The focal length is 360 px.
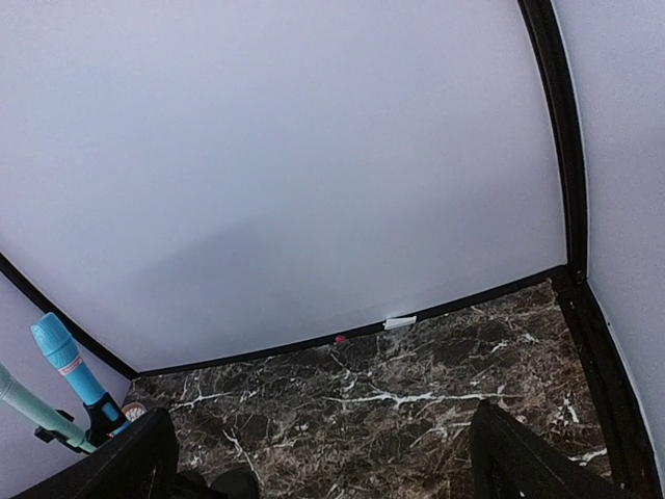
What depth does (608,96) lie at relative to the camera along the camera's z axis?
0.253m

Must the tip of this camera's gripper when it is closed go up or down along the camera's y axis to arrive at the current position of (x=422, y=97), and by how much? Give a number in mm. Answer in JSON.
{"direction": "up", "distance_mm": 233}

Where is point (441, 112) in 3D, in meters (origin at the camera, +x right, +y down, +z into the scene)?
(0.143, -0.166, 0.394)

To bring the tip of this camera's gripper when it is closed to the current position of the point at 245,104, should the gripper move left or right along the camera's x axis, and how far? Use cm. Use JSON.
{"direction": "left", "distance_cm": 9.7}

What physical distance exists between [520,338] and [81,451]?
692mm

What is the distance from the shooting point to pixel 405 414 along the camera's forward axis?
19.13 inches

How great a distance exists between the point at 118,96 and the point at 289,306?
0.461 meters

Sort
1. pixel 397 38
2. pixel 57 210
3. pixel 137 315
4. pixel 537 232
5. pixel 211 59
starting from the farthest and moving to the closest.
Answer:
pixel 137 315 → pixel 57 210 → pixel 537 232 → pixel 211 59 → pixel 397 38

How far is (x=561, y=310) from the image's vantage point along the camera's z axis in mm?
461

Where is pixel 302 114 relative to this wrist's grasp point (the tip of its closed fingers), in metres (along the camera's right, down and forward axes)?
(-0.025, -0.218, 0.324)

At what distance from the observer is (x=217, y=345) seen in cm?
78.6

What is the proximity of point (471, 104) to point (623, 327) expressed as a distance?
1.247ft

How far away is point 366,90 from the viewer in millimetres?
389

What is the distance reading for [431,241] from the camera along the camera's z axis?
526 mm

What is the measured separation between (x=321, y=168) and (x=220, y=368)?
544 mm

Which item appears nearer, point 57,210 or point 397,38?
point 397,38

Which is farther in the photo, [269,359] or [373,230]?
[269,359]

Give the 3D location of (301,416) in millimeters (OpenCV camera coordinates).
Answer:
(-37, 289, 575)

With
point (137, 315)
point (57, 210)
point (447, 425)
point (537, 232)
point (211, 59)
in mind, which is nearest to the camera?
point (211, 59)

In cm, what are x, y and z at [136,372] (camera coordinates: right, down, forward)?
(-58.7, 38.5, 97.5)

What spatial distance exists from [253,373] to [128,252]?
355 millimetres

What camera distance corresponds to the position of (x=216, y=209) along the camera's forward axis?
0.527m

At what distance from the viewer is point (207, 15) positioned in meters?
0.337

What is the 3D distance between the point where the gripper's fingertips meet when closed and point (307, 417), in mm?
531

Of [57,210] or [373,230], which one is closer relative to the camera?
[373,230]

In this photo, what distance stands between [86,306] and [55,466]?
460 millimetres

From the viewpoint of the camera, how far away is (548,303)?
18.97 inches
